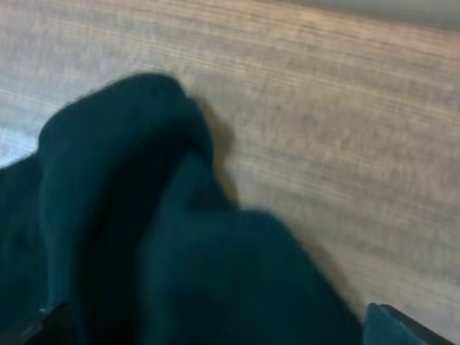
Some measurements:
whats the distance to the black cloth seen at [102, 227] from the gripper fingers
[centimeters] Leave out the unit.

6.3

